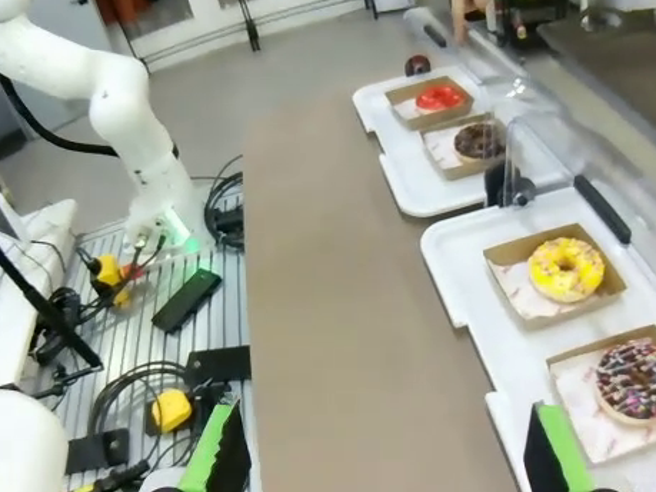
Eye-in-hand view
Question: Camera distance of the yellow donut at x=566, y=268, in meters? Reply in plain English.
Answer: From the lens, the yellow donut at x=566, y=268 is about 0.607 meters away.

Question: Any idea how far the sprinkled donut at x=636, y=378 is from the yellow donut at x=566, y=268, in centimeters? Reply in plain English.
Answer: The segment joining the sprinkled donut at x=636, y=378 and the yellow donut at x=566, y=268 has a length of 18.9 centimeters.

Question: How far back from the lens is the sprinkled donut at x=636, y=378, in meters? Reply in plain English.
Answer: The distance from the camera to the sprinkled donut at x=636, y=378 is 0.452 meters.

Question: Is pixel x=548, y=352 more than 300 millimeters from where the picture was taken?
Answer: Yes.

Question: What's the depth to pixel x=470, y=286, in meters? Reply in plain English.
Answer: The camera sees pixel x=470, y=286 at a depth of 0.637 meters.

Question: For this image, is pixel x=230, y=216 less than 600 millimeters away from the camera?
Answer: No.

